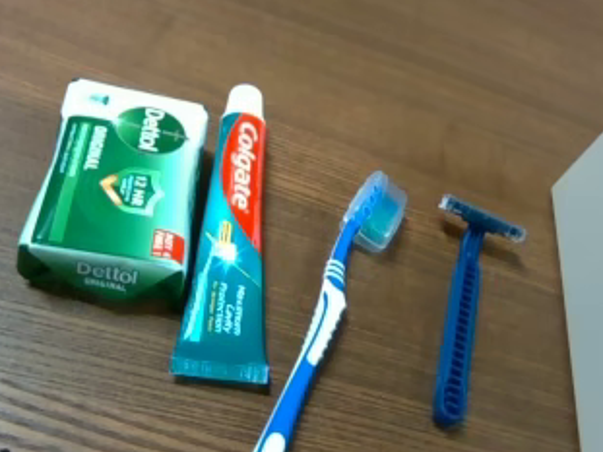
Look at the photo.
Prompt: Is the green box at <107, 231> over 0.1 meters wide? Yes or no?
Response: No.

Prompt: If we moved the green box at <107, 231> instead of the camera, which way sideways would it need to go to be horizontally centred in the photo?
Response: Right.

